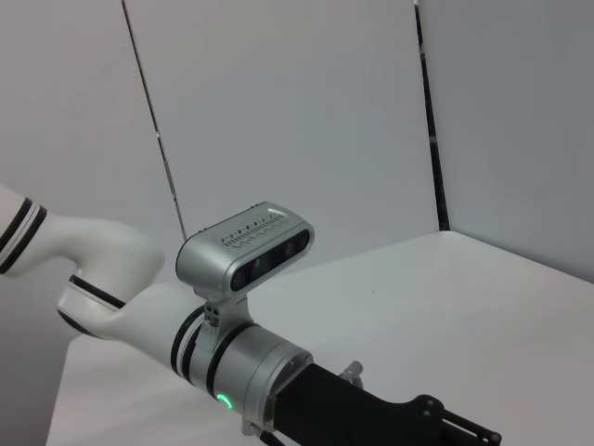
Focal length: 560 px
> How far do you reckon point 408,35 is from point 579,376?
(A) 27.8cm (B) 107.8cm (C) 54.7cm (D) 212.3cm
C
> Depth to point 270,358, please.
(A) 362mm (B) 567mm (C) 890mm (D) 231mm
A
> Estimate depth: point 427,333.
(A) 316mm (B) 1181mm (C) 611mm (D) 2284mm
C
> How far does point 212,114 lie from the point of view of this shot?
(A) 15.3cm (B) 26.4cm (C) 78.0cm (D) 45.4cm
C
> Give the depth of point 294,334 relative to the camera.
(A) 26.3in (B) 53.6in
A
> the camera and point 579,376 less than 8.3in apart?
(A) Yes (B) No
B
